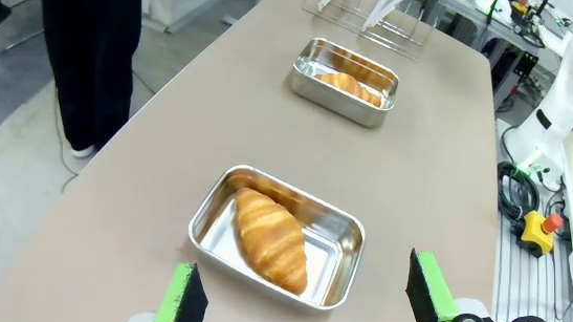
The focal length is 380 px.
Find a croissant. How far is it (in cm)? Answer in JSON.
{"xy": [270, 233], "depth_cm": 42.4}
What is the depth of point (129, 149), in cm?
49.5
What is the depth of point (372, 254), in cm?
49.2
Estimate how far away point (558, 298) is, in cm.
69.1
